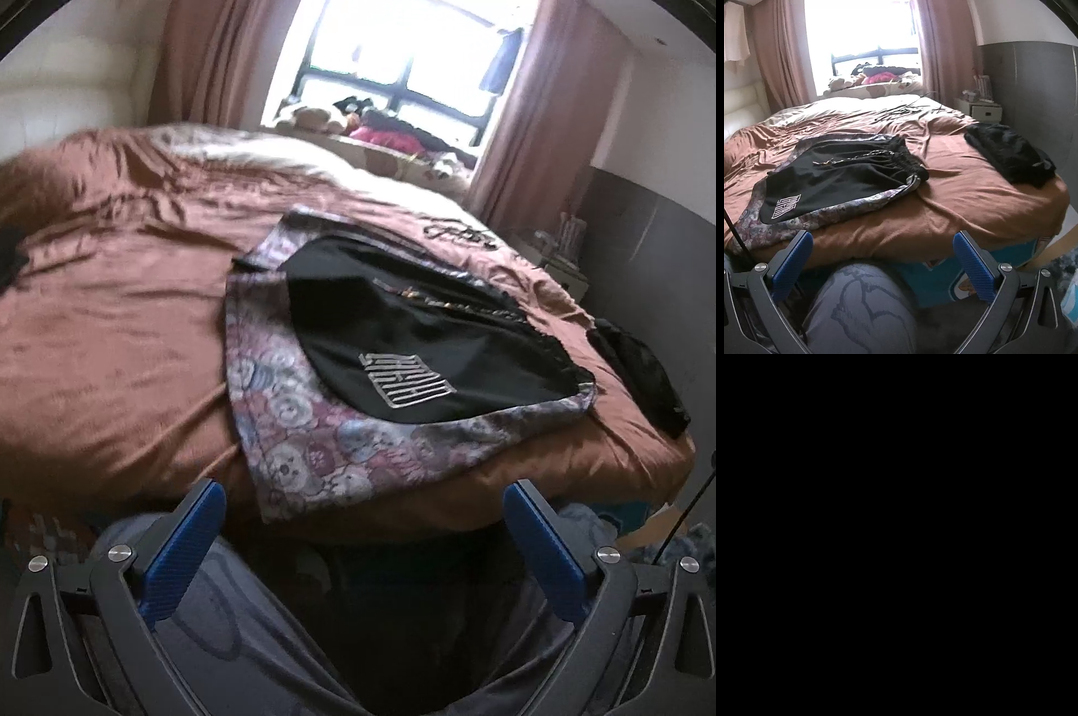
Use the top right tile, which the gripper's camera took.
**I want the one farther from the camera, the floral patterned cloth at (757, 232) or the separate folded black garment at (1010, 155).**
separate folded black garment

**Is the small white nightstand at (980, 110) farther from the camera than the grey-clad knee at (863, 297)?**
yes

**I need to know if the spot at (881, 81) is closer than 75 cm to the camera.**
no

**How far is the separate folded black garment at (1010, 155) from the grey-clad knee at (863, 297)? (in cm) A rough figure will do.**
47

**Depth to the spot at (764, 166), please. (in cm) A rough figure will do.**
62

